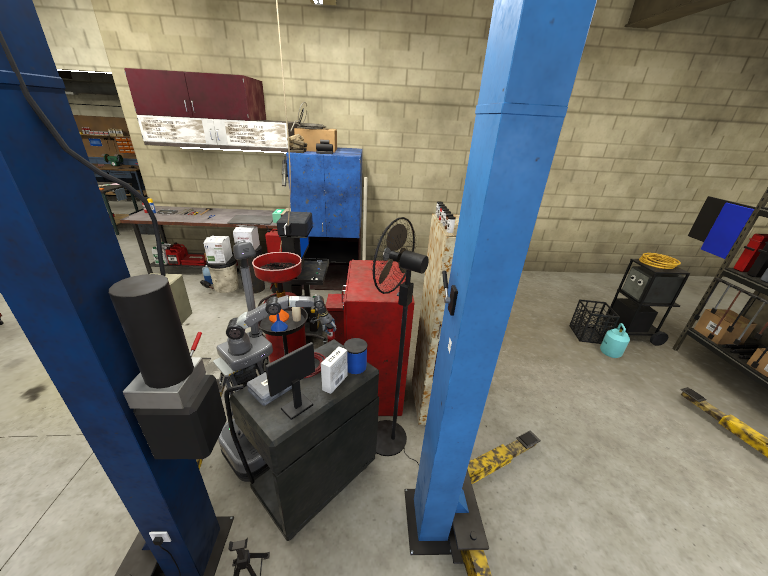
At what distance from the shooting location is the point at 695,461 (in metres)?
2.67

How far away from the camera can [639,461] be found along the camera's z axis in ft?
8.68

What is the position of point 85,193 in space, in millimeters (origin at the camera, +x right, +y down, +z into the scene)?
(-943, -299, 1016)

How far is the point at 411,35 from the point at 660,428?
5296 mm

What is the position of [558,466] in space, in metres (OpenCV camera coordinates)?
(1.396, 1.428, 2.572)

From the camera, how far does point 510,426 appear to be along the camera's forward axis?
9.478ft

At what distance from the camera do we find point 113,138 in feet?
28.03

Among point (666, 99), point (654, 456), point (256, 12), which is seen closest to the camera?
point (654, 456)

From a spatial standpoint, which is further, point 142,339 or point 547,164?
point 142,339

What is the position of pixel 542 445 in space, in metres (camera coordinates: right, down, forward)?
(1.347, 1.339, 2.733)

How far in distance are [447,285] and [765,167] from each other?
7.36m

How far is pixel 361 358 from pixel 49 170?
4.926ft

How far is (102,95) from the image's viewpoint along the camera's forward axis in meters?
8.11

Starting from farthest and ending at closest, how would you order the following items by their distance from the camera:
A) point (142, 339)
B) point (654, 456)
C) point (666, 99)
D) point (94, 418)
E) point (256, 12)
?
point (666, 99) → point (256, 12) → point (654, 456) → point (94, 418) → point (142, 339)

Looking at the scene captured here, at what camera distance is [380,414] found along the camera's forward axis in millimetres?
2889

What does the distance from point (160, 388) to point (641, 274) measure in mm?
4756

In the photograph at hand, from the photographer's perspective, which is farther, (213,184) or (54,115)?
(213,184)

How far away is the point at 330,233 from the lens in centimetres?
438.7

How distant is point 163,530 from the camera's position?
1.58 meters

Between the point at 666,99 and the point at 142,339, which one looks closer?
the point at 142,339

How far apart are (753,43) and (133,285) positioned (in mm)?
7631

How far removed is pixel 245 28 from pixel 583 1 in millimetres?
4859

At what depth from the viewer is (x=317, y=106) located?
15.155 feet
